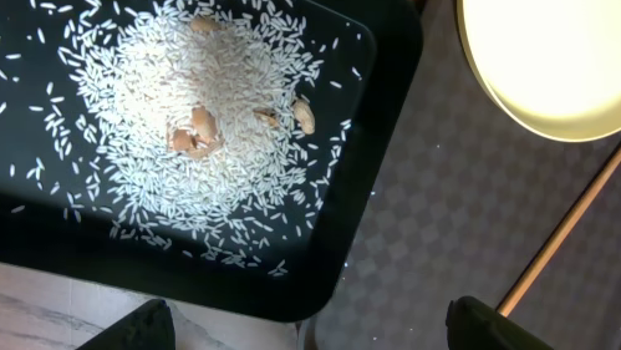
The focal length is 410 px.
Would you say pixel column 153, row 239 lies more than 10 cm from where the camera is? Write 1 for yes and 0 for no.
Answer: 1
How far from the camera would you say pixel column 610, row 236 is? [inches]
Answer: Looks like 12.6 in.
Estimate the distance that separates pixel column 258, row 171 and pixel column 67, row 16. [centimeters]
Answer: Around 12.9 cm.
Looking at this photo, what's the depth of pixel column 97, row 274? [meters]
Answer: 0.200 m, roughly.
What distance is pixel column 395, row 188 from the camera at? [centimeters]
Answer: That's 26.8 cm.
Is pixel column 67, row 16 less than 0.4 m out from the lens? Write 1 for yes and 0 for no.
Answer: 1
